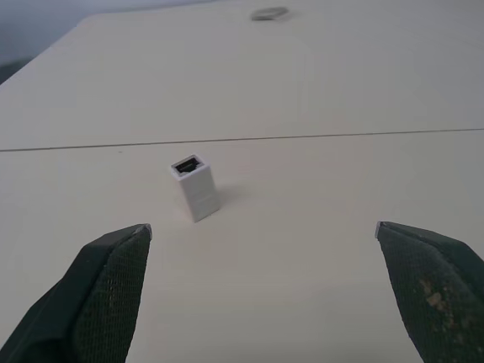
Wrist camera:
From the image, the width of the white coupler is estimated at 2.0 cm.
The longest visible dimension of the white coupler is 3.8 cm.
